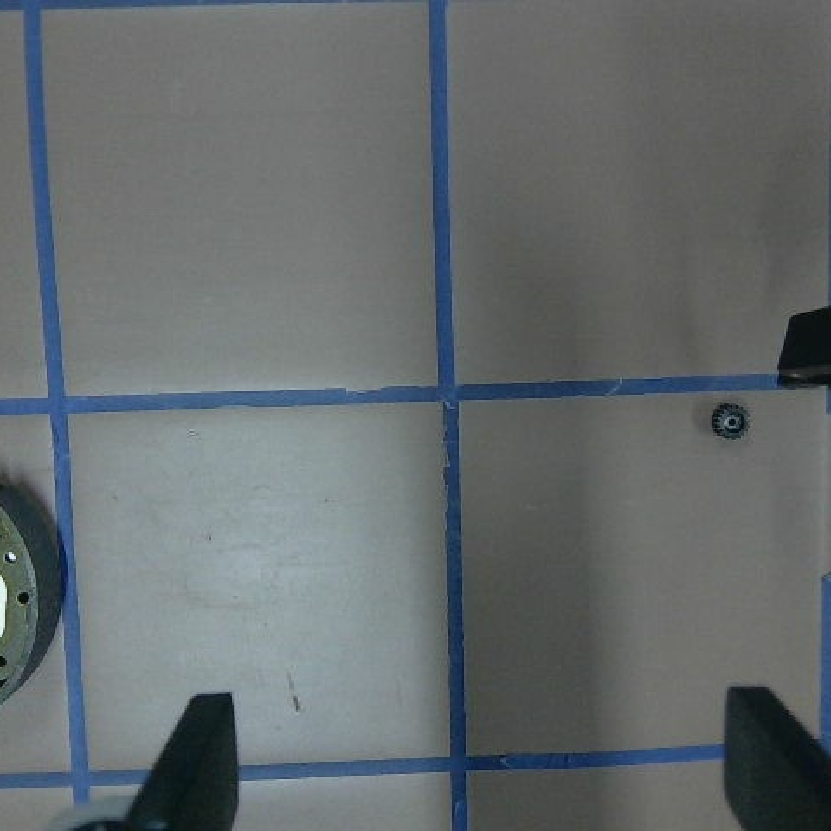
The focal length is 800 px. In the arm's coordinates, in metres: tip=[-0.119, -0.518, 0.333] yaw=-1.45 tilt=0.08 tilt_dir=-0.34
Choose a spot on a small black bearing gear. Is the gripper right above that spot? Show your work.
Small black bearing gear: at (729, 419)
Going straight down, the gripper lands at: (418, 489)
Error right in the picture ≈ 0.193 m
Error up in the picture ≈ 0.039 m
Picture right, in the arm's axes = (cos(yaw), sin(yaw)) = (cos(-1.45), sin(-1.45)) = (0.121, -0.993)
Picture up, in the arm's axes = (-sin(yaw), cos(yaw)) = (0.993, 0.121)
Move = error right × picture right + error up × picture up = 0.193 × (0.121, -0.993) + 0.039 × (0.993, 0.121) = (0.062, -0.187) m
New position = tip + move = (-0.119, -0.518) + (0.062, -0.187) = (-0.057, -0.705) m
Distance to move = √(0.062² + (-0.187)²) = 0.197 m
Lined up (within 0.02 m)? 0.197 ≥ 0.02, so no
